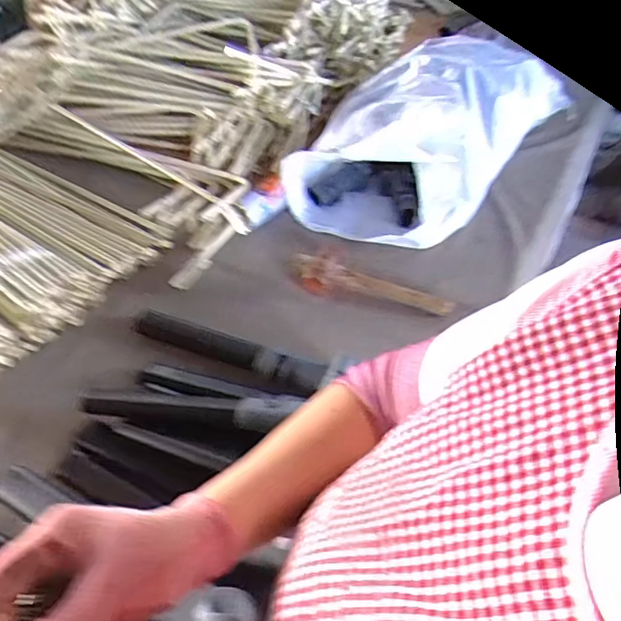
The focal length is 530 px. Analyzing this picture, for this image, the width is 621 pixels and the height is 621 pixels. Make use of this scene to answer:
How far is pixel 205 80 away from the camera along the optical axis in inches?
53.49

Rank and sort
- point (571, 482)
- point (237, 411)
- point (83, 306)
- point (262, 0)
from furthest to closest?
1. point (262, 0)
2. point (83, 306)
3. point (237, 411)
4. point (571, 482)

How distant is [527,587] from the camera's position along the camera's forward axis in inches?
7.59

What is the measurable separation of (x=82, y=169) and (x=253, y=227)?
44.7 cm

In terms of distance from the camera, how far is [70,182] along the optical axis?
1.174 metres

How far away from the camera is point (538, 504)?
0.684 feet

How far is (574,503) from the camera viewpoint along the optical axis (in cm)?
19.7

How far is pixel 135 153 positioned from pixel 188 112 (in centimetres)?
18.1

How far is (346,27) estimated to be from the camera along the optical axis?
140.1 cm

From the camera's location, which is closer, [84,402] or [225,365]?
[84,402]

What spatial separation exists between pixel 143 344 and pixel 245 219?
322 millimetres

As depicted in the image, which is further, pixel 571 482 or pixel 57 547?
pixel 57 547

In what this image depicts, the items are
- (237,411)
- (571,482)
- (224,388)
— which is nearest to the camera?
(571,482)

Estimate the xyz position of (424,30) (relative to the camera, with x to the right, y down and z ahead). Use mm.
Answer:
(480, -1180, 2255)

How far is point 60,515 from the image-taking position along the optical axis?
0.991 ft

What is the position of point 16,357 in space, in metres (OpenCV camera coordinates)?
(-0.482, 0.078, 0.876)

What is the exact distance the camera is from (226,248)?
1039mm

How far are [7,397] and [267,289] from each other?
0.457 meters

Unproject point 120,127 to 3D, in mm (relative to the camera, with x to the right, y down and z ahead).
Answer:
(-461, -442, 1296)

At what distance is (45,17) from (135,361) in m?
1.051

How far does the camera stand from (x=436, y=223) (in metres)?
1.070

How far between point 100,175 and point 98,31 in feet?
1.730

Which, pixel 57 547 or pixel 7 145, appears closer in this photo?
pixel 57 547
